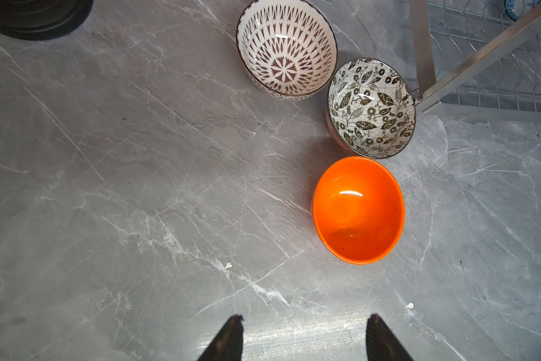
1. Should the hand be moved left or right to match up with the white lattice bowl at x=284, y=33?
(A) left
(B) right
(A)
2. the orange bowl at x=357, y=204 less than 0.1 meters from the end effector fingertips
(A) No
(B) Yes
(A)
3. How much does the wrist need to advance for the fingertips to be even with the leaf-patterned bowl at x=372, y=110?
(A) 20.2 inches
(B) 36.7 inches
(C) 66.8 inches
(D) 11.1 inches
(D)
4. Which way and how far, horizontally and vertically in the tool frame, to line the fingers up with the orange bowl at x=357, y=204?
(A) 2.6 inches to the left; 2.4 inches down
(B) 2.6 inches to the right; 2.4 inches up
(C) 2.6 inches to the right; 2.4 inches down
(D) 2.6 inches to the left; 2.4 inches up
(C)
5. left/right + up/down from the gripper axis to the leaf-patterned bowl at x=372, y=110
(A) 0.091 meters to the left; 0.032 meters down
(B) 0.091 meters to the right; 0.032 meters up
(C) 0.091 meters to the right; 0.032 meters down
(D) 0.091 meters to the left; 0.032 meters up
(B)
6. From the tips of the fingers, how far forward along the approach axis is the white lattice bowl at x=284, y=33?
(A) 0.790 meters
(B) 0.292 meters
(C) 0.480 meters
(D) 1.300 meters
(B)
